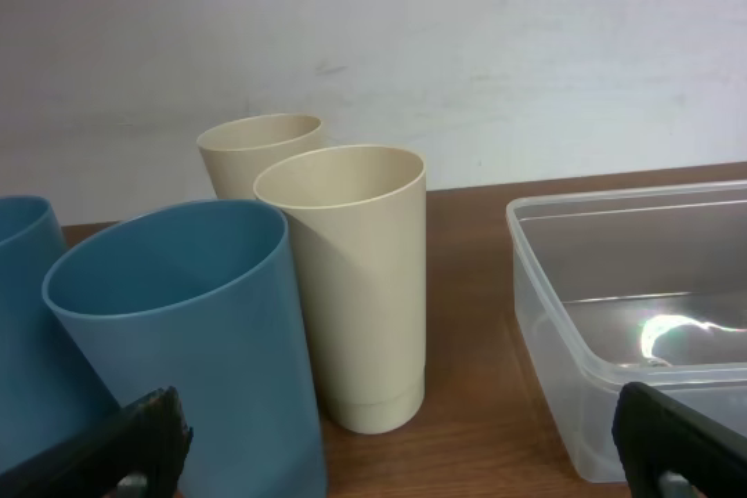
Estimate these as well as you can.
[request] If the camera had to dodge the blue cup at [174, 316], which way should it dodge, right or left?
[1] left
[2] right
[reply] 2
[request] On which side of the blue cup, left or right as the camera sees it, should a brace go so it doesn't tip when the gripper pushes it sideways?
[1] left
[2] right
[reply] 1
